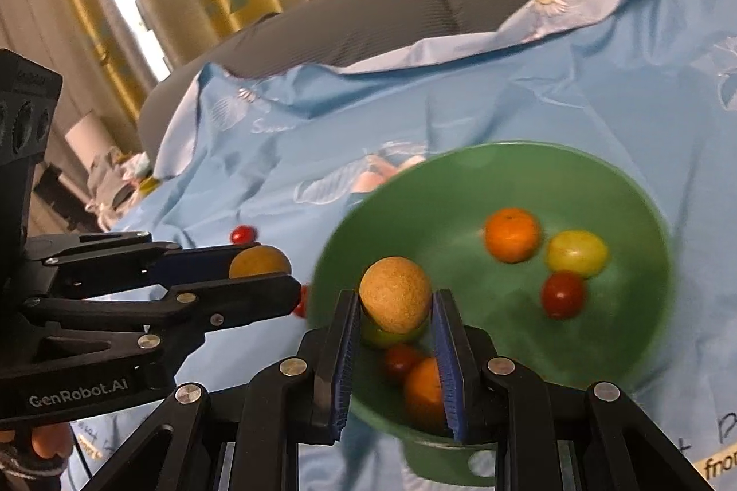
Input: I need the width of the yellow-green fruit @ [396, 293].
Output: Around 2.3 centimetres across.
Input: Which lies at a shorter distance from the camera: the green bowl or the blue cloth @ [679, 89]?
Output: The green bowl is closest.
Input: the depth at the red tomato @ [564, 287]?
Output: It's 19.7 centimetres away.
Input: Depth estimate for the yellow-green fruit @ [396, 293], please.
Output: Depth: 11.2 centimetres.
